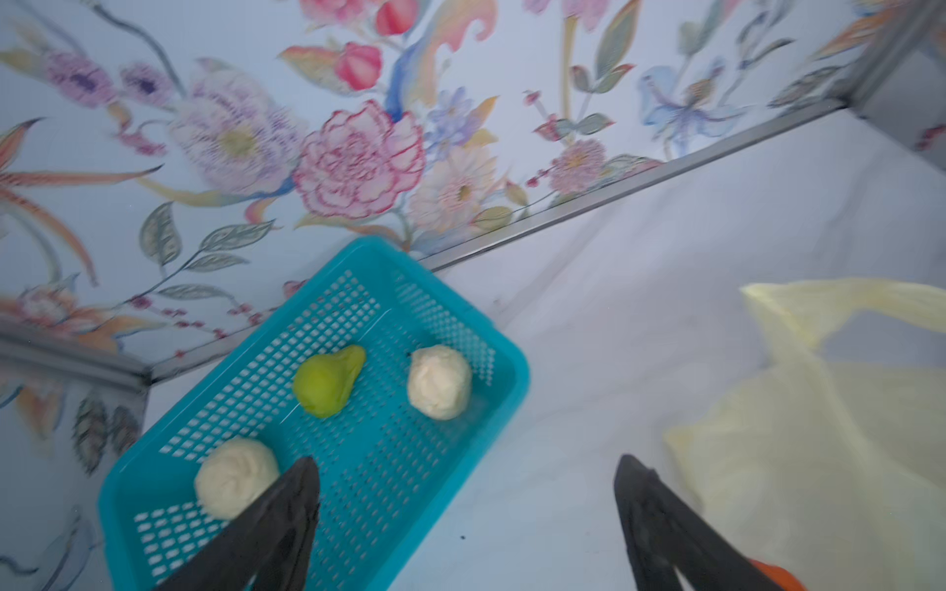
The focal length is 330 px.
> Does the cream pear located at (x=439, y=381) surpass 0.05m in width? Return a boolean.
true
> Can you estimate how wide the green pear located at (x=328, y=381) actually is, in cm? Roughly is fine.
I'd estimate 6cm.
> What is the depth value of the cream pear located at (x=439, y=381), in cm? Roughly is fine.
Its depth is about 33cm.
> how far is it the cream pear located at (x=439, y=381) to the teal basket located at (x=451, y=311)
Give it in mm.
That's roughly 67mm.
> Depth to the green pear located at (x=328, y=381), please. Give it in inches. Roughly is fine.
14in from the camera.
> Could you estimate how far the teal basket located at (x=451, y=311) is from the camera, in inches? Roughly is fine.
13in or so.
